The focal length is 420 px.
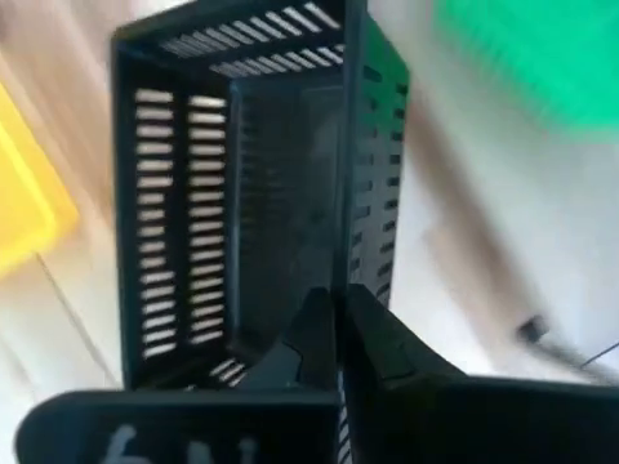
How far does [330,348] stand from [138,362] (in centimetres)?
11.9

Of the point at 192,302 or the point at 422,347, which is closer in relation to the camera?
the point at 422,347

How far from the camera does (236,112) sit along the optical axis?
0.611 feet

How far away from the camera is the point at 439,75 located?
21.2 centimetres

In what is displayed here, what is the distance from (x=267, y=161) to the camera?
18.2 centimetres

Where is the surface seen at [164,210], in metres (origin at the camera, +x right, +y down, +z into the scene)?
(-0.059, -0.009, 0.166)

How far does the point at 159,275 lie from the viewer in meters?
0.17

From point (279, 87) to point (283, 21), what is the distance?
0.152ft

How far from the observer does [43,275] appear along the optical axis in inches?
9.27

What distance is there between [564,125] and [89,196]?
0.26 m

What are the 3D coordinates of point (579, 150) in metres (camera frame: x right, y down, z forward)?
(0.130, -0.040, 0.207)

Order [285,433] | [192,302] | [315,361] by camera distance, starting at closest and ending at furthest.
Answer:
[285,433], [315,361], [192,302]

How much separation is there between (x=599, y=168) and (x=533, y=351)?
112mm

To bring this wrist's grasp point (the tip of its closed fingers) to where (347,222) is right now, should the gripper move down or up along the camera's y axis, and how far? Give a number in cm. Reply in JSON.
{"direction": "up", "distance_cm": 2.1}

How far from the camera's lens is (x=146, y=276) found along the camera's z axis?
16.1 cm

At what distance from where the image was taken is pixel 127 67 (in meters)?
0.15

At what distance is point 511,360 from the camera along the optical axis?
0.25 meters

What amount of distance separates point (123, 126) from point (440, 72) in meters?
0.15

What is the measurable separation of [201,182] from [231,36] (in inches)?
2.51

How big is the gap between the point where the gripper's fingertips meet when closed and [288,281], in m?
0.08

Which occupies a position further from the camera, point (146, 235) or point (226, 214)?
point (226, 214)

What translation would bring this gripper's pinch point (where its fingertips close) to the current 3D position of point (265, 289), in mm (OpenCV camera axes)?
(-25, 7, 80)

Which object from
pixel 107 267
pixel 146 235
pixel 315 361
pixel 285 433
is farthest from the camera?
pixel 107 267

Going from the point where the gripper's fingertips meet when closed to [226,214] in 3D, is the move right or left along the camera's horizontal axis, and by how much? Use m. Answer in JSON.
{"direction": "left", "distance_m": 0.043}

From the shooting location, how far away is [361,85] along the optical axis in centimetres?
10.5

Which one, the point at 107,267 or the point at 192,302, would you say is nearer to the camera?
the point at 192,302

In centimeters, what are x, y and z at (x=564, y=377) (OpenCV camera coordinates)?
(15.1, 8.7, 25.4)
